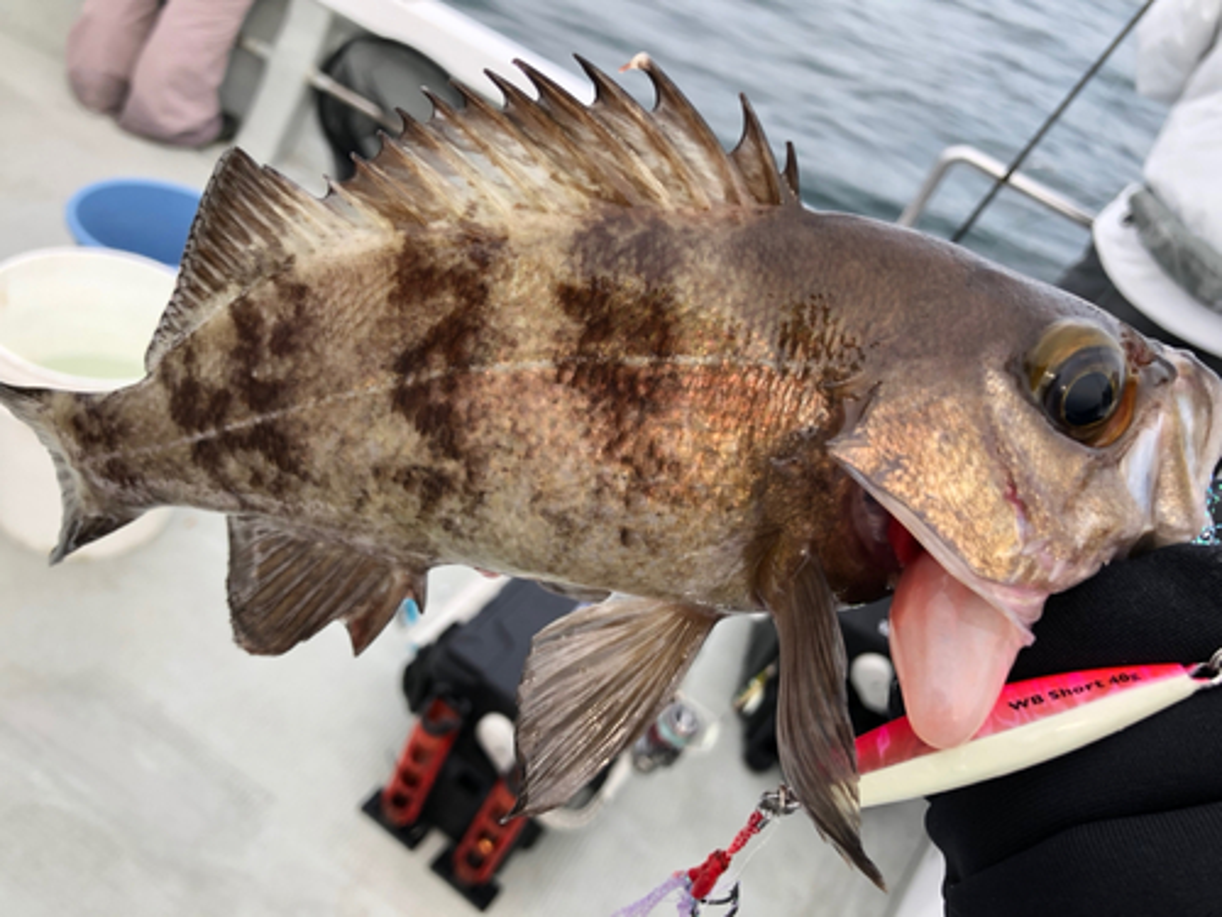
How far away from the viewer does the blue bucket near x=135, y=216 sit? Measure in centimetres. Approximately 228.6 centimetres.
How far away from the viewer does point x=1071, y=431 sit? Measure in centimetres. Approximately 89.2 centimetres.
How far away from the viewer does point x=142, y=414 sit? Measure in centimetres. Approximately 108.0 centimetres.
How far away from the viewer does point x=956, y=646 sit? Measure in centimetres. Approximately 89.8 centimetres.
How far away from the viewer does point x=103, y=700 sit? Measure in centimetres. Approximately 171.8 centimetres.
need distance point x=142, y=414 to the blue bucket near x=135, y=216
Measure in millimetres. Approximately 1403 millimetres.
